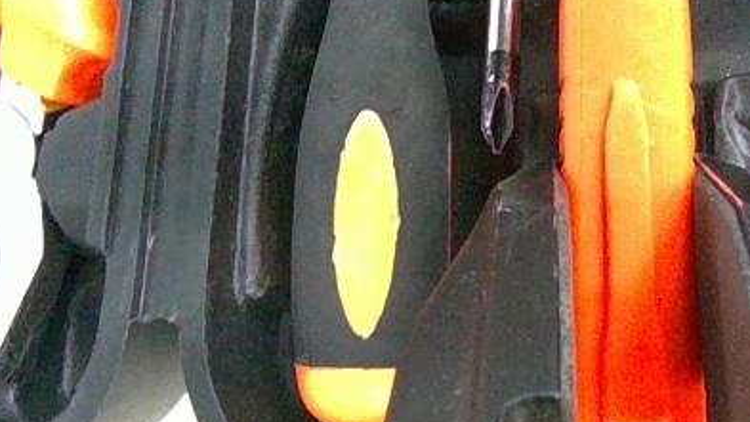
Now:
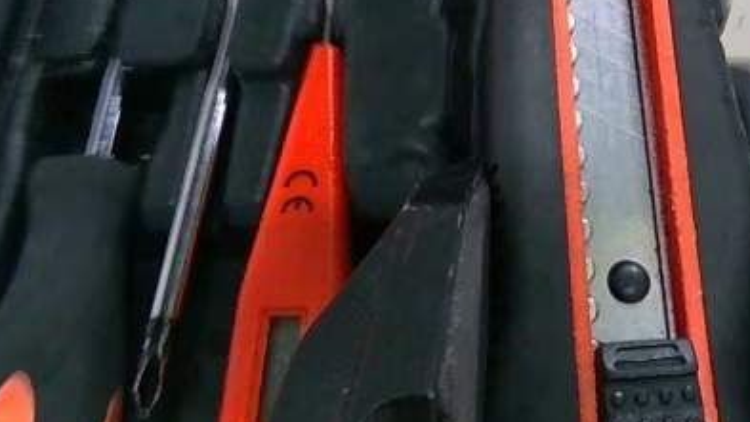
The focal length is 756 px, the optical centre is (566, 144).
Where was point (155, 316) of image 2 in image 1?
[493, 49]
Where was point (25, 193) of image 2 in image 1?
out of view
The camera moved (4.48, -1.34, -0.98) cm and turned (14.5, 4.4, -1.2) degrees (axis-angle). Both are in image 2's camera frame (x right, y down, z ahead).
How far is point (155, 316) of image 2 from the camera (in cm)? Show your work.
Match in image 1: (493, 49)
Lens distortion: small
Corrected for the turn = (493, 49) rotated by (-14.5, -4.4, 1.2) degrees = (434, 239)
Parallax in x = 434 − 155 = 279 px
Pixels from centre = 434 − 566 = -132 px
Depth = (focal length × move right − pixels from centre × move ahead) ÷ parallax = (756 × 4.48 − (-132) × (-0.98)) ÷ 279 = (3386.88 − 129.36) ÷ 279 = 3257.52 ÷ 279 = 11.7 cm
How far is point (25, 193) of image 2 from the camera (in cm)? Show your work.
Match in image 1: out of view, so can't triangulate
Depth by eye ≈ 12.3 cm
